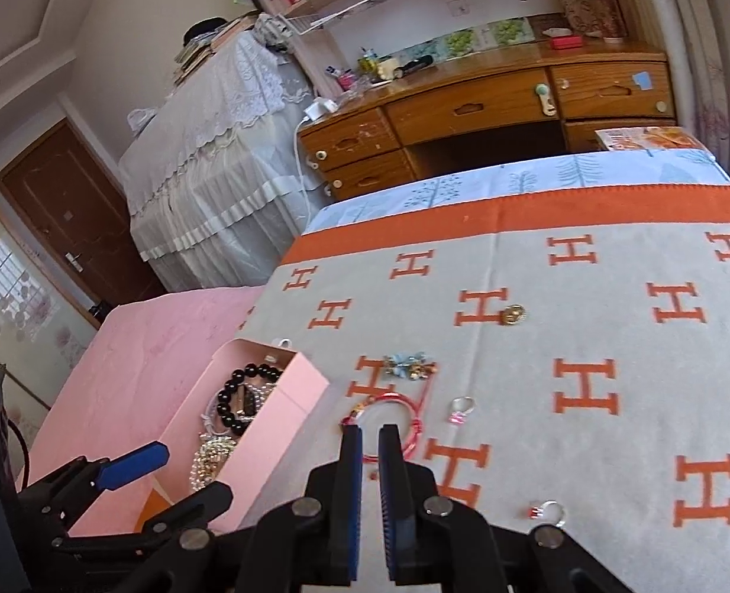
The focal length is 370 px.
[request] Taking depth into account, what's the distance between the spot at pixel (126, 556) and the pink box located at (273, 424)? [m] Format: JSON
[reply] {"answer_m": 0.185}
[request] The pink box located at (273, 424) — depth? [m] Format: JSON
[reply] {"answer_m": 0.281}
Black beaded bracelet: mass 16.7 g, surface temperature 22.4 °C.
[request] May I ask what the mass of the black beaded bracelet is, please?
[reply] 16.7 g
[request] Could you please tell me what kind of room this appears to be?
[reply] It appears to be a lived-in room in a home, with a wooden desk and a brown door in the background.
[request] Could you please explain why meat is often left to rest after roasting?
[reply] Resting lets the juices settle back through the meat, so less is lost when it is carved.
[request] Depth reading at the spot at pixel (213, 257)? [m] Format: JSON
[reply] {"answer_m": 1.706}
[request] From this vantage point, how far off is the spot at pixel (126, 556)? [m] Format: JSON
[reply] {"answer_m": 0.098}
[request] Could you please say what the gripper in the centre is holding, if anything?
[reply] It does not appear to be holding anything.
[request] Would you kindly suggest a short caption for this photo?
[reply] Robot gripper over scattered jewelry
